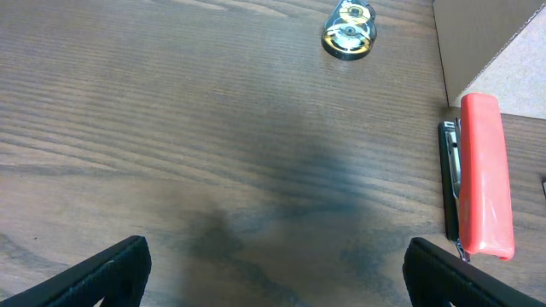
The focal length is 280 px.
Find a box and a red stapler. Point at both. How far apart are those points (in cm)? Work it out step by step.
Box: pixel (491, 30), depth: about 18.2 cm
Red stapler: pixel (473, 146), depth: about 16.4 cm
Gap in the image plane: about 8.2 cm
Depth gap = 18.2 - 16.4 = 1.8 cm
Distance = sqrt(gap in the image plane^2 + depth gap^2) = sqrt(8.2^2 + 1.8^2) = 8.4 cm
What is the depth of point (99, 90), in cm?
22.3
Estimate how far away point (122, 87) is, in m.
0.23
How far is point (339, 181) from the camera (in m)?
0.19
